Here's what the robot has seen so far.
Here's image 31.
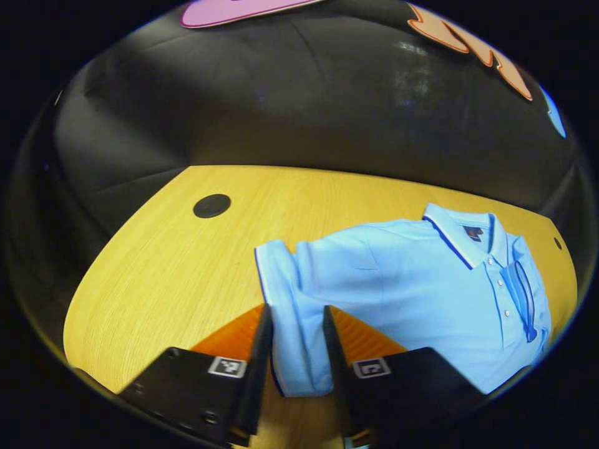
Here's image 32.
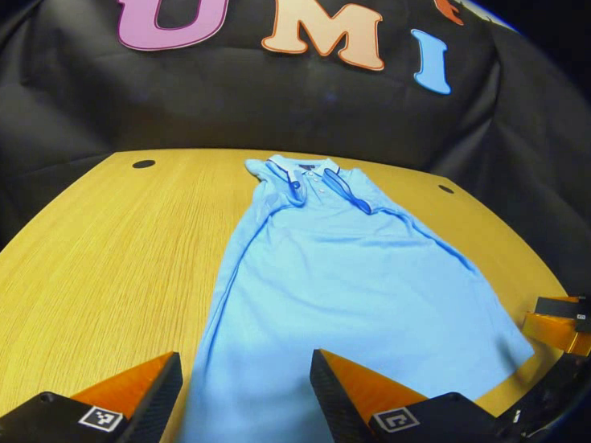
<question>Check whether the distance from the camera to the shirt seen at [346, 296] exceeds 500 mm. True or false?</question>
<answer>False.</answer>
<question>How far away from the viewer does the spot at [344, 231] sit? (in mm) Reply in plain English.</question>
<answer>352 mm.</answer>
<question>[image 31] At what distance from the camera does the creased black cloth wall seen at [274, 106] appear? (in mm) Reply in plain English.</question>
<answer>Roughly 232 mm from the viewpoint.</answer>
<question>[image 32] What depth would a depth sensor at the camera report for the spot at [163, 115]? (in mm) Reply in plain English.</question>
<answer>Looks like 529 mm.</answer>
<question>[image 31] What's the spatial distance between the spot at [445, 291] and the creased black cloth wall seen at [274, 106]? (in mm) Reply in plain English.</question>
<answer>Close to 323 mm.</answer>
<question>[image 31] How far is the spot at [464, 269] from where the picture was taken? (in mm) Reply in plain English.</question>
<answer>I'd say 156 mm.</answer>
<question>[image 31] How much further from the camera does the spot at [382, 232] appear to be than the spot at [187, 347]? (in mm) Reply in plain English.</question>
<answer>Something like 91 mm.</answer>
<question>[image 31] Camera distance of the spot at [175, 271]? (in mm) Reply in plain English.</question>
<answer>Around 156 mm.</answer>
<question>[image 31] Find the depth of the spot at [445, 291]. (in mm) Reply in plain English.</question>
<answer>I'd say 140 mm.</answer>
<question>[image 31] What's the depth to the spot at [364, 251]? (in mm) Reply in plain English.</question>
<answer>That's 178 mm.</answer>
